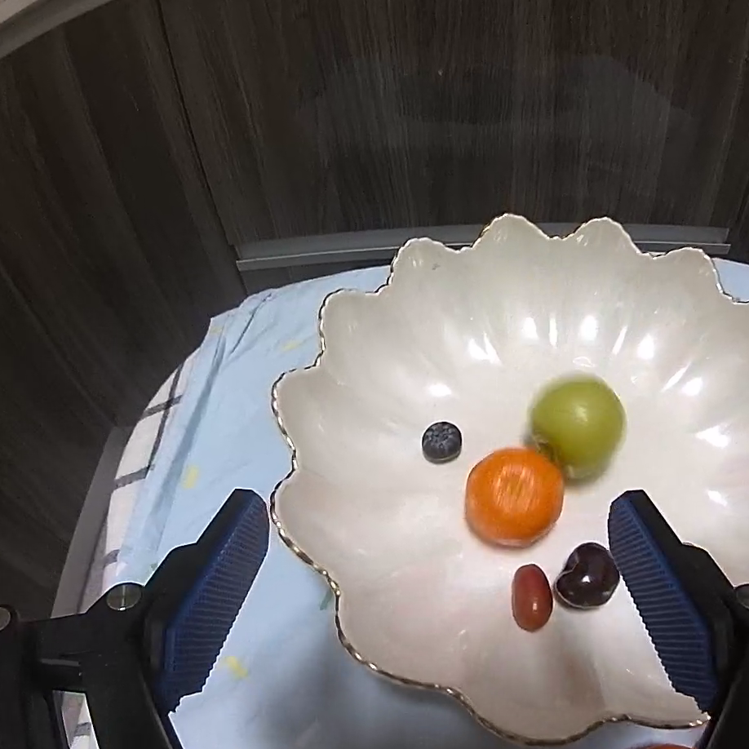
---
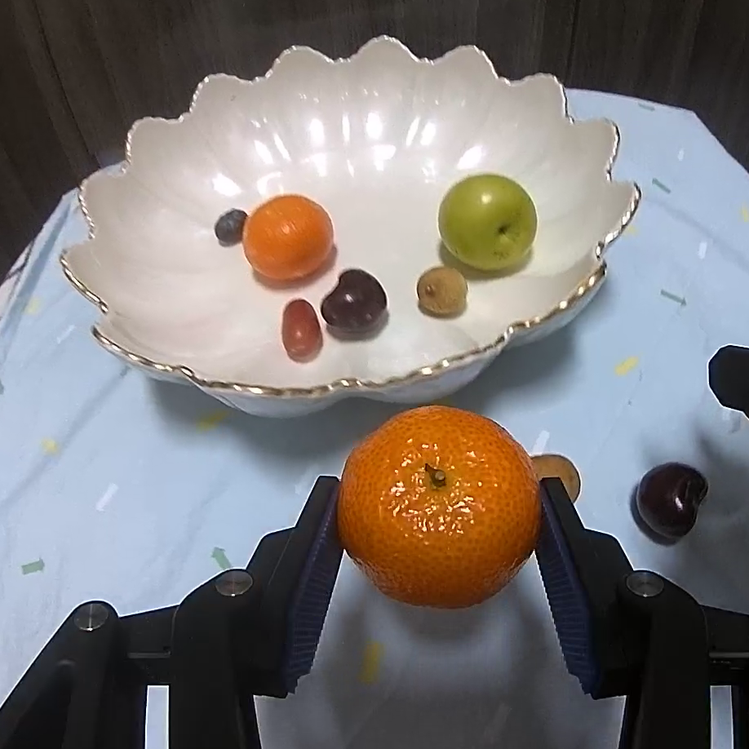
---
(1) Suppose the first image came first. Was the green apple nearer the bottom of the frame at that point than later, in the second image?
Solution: Yes
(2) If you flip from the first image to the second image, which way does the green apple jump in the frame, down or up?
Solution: Up
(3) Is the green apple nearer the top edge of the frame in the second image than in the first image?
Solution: Yes
